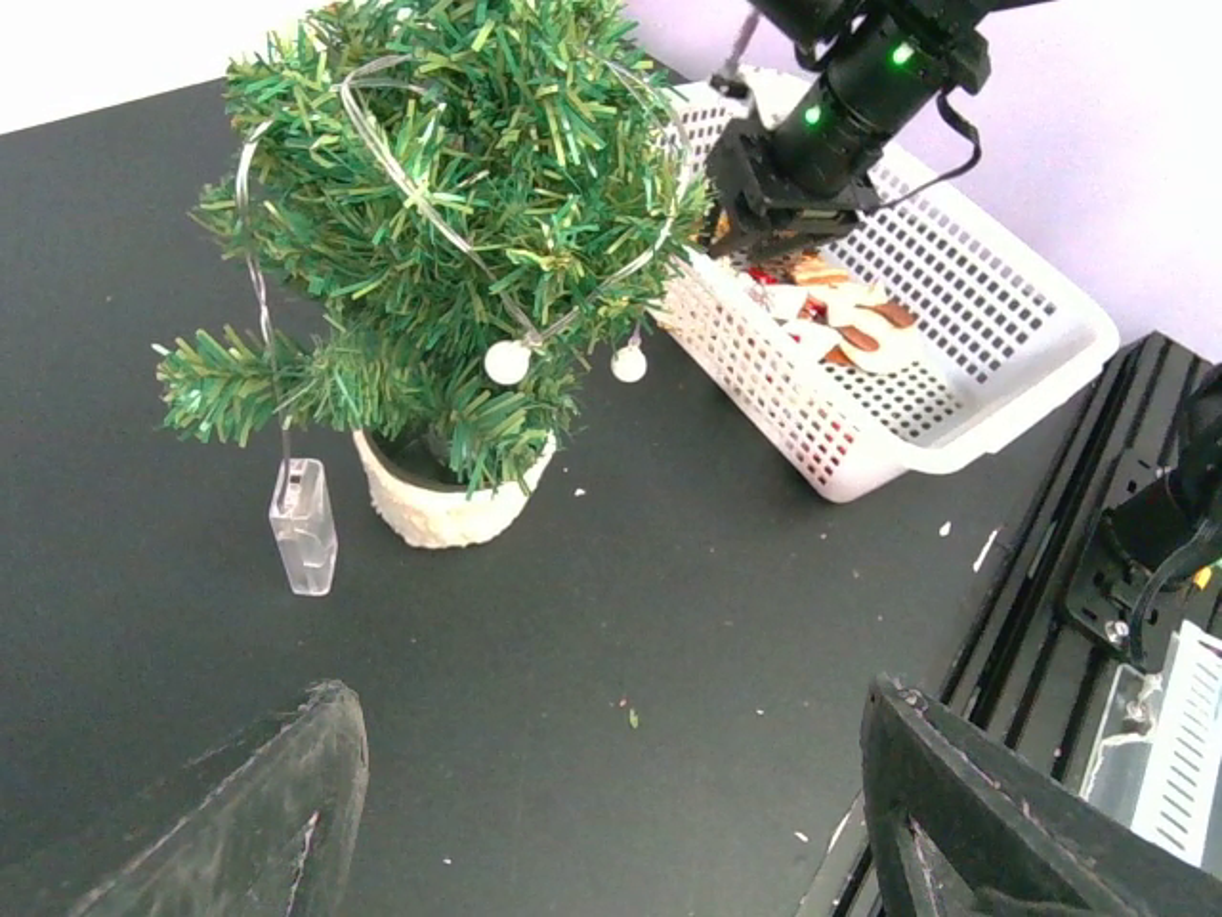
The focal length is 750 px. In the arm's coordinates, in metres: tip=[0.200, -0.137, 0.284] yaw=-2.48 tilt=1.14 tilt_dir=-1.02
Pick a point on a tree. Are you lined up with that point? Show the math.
Tree: at (527, 142)
Going straight down, the gripper lands: below the picture
Gap right in the picture ≈ -0.022 m
Gap up in the picture ≈ 0.190 m
Picture right, in the arm's axes = (cos(yaw), sin(yaw)) = (cos(-2.48), sin(-2.48)) = (-0.789, -0.614)
Picture up, in the arm's axes = (-sin(yaw), cos(yaw)) = (0.614, -0.789)
Move = gap right × picture right + gap up × picture up = -0.022 × (-0.789, -0.614) + 0.190 × (0.614, -0.789) = (0.134, -0.136) m
New position = tip + move = (0.200, -0.137) + (0.134, -0.136) = (0.334, -0.273) m
Length of the move = √(0.134² + (-0.136)²) = 0.191 m
Lined up (within 0.02 m)? 0.191 ≥ 0.02, so no
